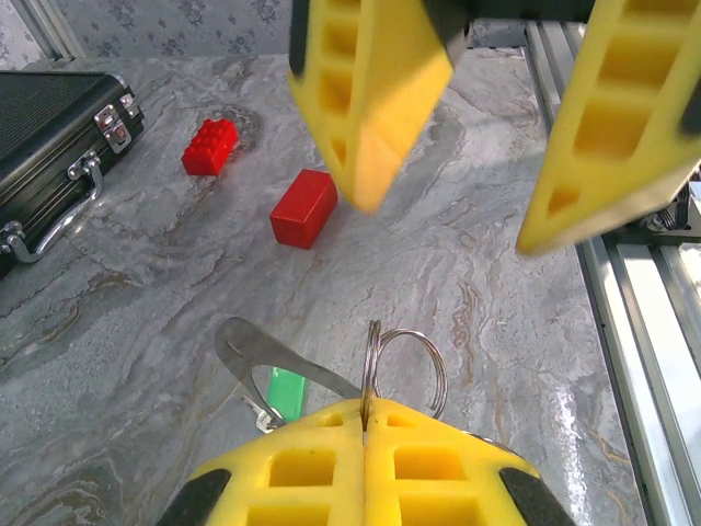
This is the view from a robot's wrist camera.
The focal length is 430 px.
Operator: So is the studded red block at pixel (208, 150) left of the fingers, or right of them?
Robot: left
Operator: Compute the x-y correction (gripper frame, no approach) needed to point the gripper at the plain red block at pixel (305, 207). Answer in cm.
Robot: left 4.3 centimeters, then down 3.1 centimeters
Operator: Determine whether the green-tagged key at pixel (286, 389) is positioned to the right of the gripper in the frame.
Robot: no
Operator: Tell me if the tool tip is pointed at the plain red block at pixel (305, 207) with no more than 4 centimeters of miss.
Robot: no
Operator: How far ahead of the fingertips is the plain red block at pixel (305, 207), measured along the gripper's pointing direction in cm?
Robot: 24.4 centimeters
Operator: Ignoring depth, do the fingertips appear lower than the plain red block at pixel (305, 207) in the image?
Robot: yes
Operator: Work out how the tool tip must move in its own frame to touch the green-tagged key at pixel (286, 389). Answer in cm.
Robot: left 4.5 centimeters, then down 11.1 centimeters, then forward 13.4 centimeters
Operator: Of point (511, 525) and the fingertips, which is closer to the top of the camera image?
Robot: the fingertips
